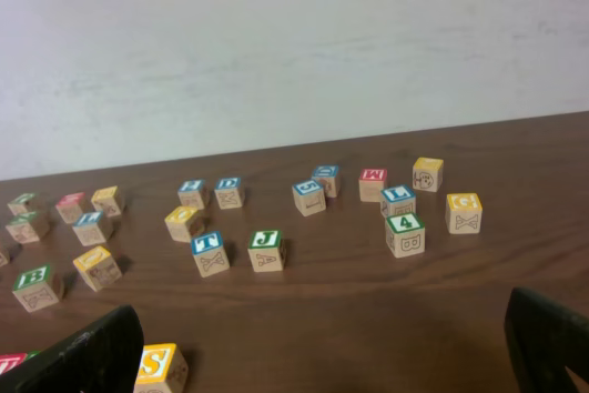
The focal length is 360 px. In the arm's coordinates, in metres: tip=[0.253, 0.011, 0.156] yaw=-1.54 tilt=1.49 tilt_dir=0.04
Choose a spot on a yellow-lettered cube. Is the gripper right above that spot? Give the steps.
Yellow-lettered cube: pixel (95, 264)
Going straight down, the gripper lands: below the image
Offset right in the image ≈ -0.238 m
Offset up in the image ≈ 0.214 m
Image right, in the arm's axes = (cos(yaw), sin(yaw)) = (cos(-1.54), sin(-1.54)) = (0.031, -1.000)
Image up, in the arm's axes = (-sin(yaw), cos(yaw)) = (1.000, 0.031)
Move = offset right × image right + offset up × image up = -0.238 × (0.031, -1.000) + 0.214 × (1.000, 0.031) = (0.207, 0.245) m
Goal = tip + move = (0.253, 0.011) + (0.207, 0.245) = (0.460, 0.256) m
Distance to move = √(0.207² + 0.245²) = 0.321 m
Lined up (within 0.02 m)? 0.321 ≥ 0.02, so no
